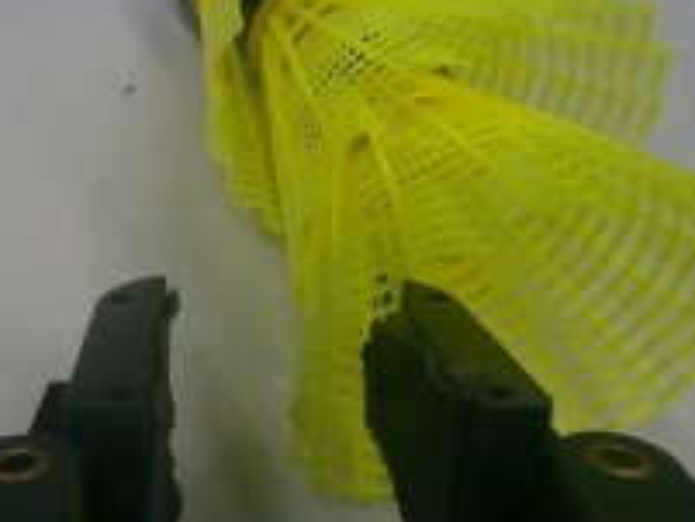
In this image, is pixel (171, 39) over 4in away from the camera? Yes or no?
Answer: Yes.
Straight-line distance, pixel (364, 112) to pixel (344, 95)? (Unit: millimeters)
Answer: About 4mm apart.
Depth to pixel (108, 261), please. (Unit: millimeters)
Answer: It's about 130mm away.
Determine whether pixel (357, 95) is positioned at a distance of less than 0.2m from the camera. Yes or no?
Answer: Yes.
